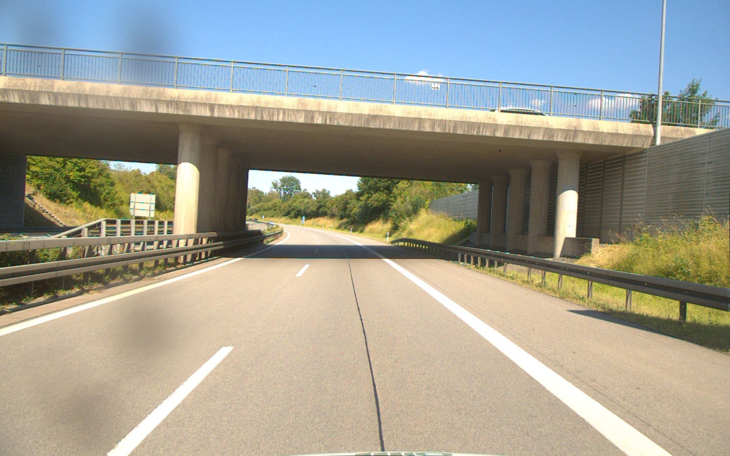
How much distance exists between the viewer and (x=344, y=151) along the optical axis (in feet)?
102

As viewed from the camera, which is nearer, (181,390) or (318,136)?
(181,390)

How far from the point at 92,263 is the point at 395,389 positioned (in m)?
10.5

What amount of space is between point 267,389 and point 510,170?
30.2 meters

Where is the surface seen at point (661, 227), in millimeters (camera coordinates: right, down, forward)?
(11070, 112, 23396)

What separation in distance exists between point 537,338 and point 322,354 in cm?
317

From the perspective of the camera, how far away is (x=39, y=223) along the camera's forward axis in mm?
46951

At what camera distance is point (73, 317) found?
10.7 metres

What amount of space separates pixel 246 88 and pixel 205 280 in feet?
28.7

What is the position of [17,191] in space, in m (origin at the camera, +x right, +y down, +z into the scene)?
(-23.74, -2.08, 41.20)

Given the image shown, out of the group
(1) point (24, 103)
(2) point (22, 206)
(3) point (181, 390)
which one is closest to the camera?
(3) point (181, 390)

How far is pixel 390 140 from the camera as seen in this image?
26769 mm

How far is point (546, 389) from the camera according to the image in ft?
19.6

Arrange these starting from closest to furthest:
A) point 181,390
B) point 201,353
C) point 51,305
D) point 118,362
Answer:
point 181,390
point 118,362
point 201,353
point 51,305

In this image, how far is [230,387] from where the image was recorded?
5.96 m

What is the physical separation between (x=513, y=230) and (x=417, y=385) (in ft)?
95.9

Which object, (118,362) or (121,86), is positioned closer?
(118,362)

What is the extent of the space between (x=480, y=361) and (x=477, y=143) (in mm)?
20105

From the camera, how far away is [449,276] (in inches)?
773

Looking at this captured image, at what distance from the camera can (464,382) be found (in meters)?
6.14

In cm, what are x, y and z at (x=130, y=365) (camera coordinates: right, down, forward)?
(-272, 152, 694)

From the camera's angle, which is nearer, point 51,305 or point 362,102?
point 51,305

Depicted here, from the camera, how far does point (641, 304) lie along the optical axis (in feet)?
46.3
